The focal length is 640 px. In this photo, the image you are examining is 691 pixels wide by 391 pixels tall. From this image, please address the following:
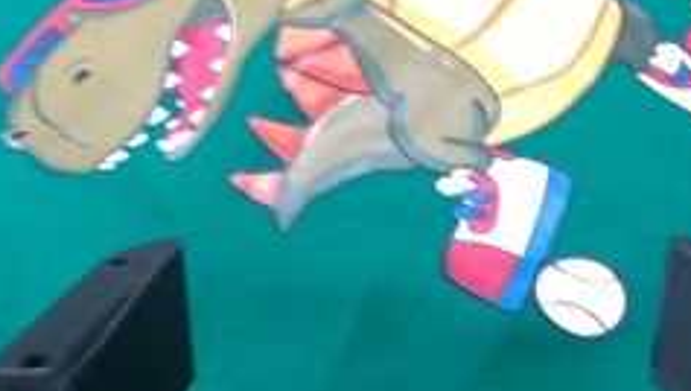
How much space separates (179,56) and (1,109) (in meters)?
0.05

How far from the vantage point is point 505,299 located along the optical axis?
114 mm

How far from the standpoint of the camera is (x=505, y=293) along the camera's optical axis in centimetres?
11.4

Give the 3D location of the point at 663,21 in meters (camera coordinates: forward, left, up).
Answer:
(0.137, -0.069, 0.038)

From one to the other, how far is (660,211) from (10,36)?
0.17m

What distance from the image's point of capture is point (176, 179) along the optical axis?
14.2cm

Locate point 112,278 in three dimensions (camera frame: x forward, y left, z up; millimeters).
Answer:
(81, 29, -11)

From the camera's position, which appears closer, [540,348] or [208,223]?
[540,348]

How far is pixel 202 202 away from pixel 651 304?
91mm

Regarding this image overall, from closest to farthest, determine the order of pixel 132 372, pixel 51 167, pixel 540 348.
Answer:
1. pixel 132 372
2. pixel 540 348
3. pixel 51 167

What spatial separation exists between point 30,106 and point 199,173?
5.4cm

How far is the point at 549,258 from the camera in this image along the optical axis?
116mm

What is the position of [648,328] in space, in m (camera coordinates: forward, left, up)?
(0.106, -0.053, -0.023)

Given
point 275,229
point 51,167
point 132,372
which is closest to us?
point 132,372

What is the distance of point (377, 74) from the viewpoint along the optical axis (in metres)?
0.14

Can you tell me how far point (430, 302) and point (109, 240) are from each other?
2.76 inches

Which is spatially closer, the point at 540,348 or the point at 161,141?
the point at 540,348

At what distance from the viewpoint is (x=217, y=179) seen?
0.457 feet

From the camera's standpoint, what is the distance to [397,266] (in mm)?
121

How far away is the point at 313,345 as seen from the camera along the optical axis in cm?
11.7

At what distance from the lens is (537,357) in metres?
0.11

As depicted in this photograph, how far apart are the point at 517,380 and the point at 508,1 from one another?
0.09 m

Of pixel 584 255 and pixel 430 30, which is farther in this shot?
pixel 430 30
